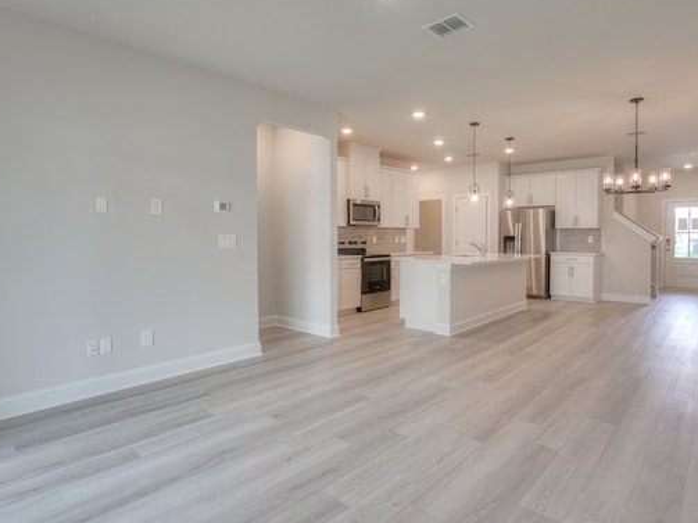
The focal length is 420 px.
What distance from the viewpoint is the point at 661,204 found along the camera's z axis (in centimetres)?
990

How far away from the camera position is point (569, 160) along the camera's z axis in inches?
328

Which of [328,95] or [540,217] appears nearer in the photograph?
[328,95]

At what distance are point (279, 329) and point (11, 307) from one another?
3134 millimetres

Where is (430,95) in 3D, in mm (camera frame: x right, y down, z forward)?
(892, -1808, 4569)

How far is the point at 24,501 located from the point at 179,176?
8.45 feet

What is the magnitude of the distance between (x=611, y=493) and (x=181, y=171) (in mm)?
3807

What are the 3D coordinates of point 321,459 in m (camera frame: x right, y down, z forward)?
(-0.15, 1.11, 2.36)

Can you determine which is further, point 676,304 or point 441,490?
point 676,304

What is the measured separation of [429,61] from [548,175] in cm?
566

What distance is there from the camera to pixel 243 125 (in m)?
4.22

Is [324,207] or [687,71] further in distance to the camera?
[324,207]

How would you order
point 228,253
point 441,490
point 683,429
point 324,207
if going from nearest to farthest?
point 441,490 < point 683,429 < point 228,253 < point 324,207

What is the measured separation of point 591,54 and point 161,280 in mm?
4132

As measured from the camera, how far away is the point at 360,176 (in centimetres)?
696

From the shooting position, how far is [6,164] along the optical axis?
2.92 metres

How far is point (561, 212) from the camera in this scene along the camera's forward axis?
822 cm

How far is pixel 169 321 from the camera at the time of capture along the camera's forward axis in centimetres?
376

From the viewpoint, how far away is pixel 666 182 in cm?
552

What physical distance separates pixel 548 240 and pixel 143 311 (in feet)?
24.2

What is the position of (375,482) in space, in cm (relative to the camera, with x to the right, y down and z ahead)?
(14, 113, 214)

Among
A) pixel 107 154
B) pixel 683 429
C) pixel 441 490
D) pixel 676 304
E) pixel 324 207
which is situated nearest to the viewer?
pixel 441 490

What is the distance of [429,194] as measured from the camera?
31.5 feet
